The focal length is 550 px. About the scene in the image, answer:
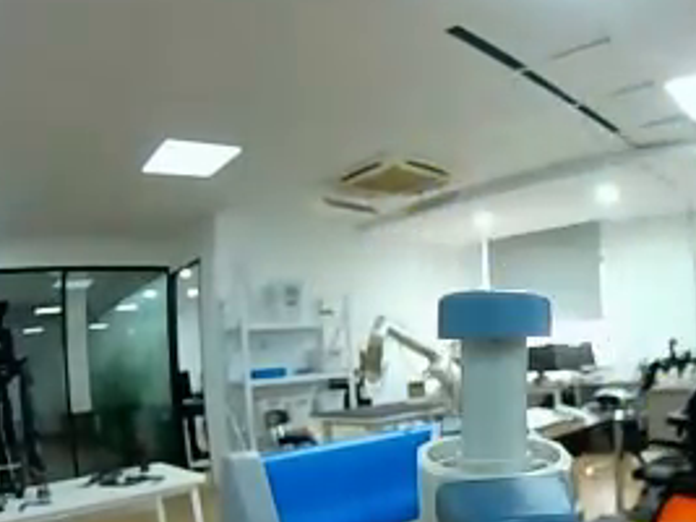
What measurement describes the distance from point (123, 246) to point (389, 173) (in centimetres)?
310.3

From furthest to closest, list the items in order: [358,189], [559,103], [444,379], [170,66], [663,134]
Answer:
[358,189], [663,134], [559,103], [444,379], [170,66]

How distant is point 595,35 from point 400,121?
1457mm

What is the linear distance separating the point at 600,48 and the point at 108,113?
2.732 m

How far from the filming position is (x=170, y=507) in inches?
162.82

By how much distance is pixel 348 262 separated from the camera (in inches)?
229.96

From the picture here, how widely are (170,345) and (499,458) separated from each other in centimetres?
627.8

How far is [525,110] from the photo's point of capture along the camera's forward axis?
133.28 inches

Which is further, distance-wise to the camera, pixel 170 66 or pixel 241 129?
pixel 241 129

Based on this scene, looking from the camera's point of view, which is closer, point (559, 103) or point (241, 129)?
point (559, 103)

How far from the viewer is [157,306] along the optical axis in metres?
5.996

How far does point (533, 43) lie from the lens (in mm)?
2572

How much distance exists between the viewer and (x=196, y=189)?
4607 mm

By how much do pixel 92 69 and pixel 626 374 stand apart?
540.3 cm

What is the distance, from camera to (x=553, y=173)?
4.345 metres

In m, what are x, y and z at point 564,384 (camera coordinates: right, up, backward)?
(2.246, -1.262, -5.342)

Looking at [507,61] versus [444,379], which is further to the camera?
[444,379]

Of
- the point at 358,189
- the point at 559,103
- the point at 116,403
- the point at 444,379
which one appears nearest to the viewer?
the point at 444,379

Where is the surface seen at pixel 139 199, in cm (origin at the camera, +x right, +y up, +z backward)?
(-185.2, 61.9, -466.4)

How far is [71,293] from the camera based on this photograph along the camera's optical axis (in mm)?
5404

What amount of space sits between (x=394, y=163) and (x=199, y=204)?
6.162ft

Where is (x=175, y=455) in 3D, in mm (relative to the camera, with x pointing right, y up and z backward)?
(-1990, -1995, -5690)

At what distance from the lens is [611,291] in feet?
17.719
